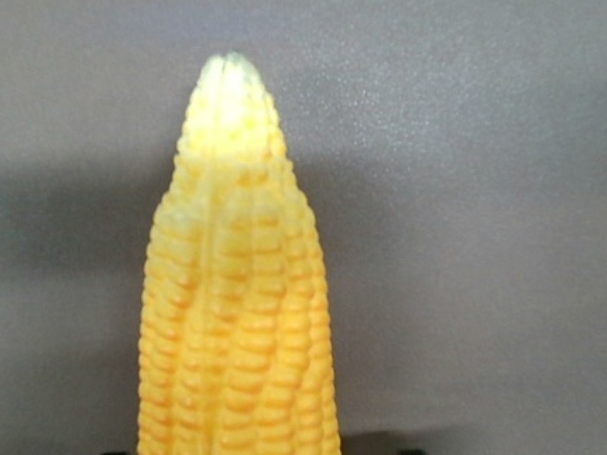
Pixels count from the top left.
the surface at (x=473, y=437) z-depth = 0.152 meters
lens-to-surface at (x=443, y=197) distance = 0.143 meters
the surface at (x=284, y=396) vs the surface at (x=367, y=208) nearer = the surface at (x=284, y=396)
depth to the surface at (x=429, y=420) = 0.150 meters
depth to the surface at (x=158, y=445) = 0.118 meters
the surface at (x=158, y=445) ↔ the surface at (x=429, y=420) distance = 0.075 meters
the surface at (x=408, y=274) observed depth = 0.145 meters
